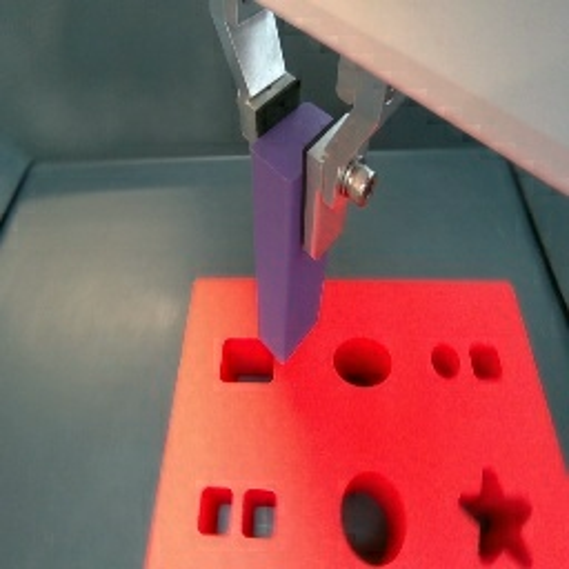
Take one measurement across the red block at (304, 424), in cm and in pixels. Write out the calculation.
True size: about 22.5 cm
Edges: (172, 424), (550, 424)
Size in the image = 550 - 172 = 378 px
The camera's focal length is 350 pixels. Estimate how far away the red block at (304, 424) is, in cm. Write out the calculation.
Distance from the camera = focal length * true size / size in the image = 350 * 22.5 / 378 = 20.8 cm
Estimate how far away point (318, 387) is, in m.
0.219
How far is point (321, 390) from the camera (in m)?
0.218
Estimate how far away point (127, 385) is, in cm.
28.0
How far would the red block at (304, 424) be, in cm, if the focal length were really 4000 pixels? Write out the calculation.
Distance from the camera = focal length * true size / size in the image = 4000 * 22.5 / 378 = 238.1 cm
